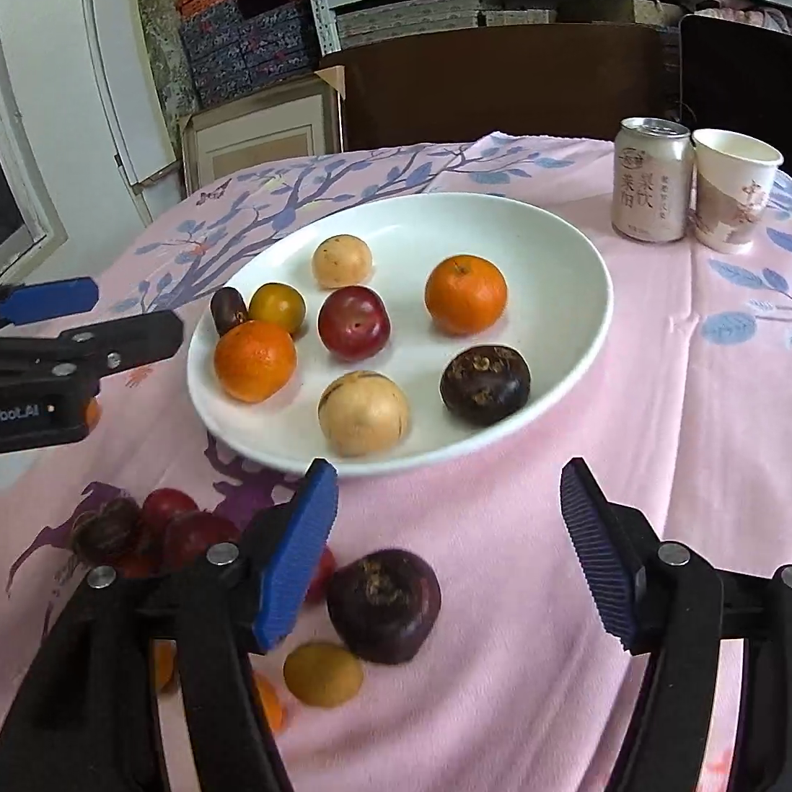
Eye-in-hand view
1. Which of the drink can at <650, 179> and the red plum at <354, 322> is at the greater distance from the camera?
the drink can
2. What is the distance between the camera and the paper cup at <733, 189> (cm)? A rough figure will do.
26 centimetres
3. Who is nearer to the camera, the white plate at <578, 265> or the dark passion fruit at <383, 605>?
the dark passion fruit
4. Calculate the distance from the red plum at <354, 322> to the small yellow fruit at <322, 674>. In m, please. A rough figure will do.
0.17 metres
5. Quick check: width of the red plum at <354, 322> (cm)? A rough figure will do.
4 centimetres
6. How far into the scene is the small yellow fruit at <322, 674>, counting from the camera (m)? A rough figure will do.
0.12 metres
